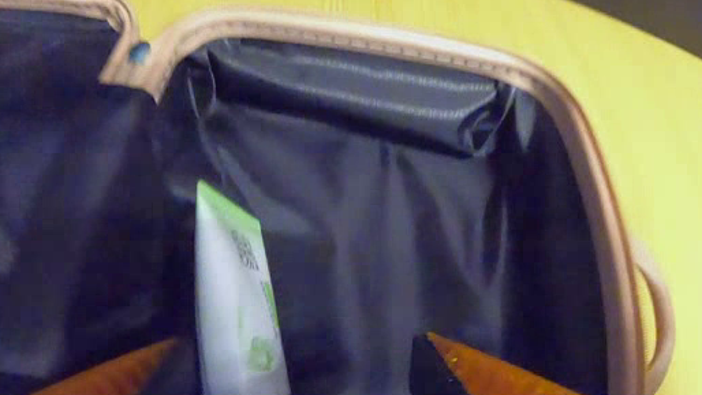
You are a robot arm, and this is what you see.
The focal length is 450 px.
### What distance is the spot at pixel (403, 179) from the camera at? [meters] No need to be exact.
The depth is 0.27 m.

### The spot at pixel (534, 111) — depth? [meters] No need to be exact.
The camera is 0.27 m from the spot at pixel (534, 111).

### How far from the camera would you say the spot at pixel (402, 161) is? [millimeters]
The spot at pixel (402, 161) sits about 271 mm away.

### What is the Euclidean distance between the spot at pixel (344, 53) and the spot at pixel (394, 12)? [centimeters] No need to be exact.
It comes to 15 cm.

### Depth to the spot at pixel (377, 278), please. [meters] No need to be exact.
0.23 m, roughly.

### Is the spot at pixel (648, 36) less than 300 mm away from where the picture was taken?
No.

